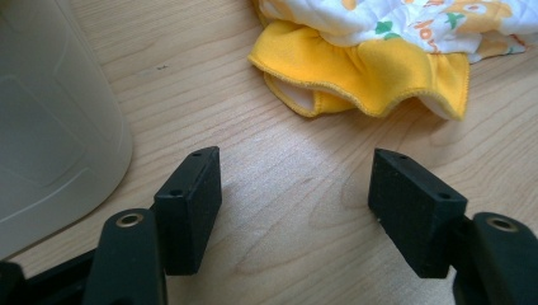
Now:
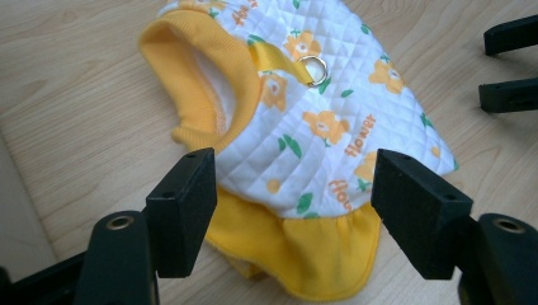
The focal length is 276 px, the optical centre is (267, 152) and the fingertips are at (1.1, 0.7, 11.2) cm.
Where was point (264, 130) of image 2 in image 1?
out of view
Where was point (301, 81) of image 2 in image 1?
out of view
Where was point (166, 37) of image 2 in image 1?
out of view
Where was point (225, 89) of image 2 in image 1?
out of view
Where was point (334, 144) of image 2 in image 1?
[409, 3]
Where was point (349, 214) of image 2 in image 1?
[434, 54]
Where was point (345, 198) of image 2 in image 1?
[430, 36]
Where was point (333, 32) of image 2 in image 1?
out of view
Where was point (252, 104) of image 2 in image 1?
out of view
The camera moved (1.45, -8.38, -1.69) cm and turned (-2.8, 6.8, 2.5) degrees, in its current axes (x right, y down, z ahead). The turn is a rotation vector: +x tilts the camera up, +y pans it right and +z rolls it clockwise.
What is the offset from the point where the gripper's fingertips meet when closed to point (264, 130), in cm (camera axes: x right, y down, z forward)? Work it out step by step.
Same point in image 1: out of view, so can't triangulate
Depth ≈ 13.4 cm
Right of the camera = (x - centre x) · depth / focal length = (264 - 267) · 13.4 / 276 = -0.1 cm
Down from the camera = (y - centre y) · depth / focal length = (130 - 152) · 13.4 / 276 = -1.1 cm
From the fingertips = (right, down, depth) - fingertips = (-0.1, -1.1, 13.4) - (1.1, 0.7, 11.2) = (-1.2, -1.8, 2.2) cm
Would the fingertips close on that exact spot? no
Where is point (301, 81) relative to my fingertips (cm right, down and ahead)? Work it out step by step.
Same point in image 1: out of view, so can't triangulate
Depth ≈ 18.4 cm
Right of the camera = (x - centre x) · depth / focal length = (301 - 267) · 18.4 / 276 = 2.3 cm
Down from the camera = (y - centre y) · depth / focal length = (81 - 152) · 18.4 / 276 = -4.7 cm
From the fingertips = (right, down, depth) - fingertips = (2.3, -4.7, 18.4) - (1.1, 0.7, 11.2) = (1.2, -5.4, 7.2) cm
Would the fingertips close on that exact spot? no
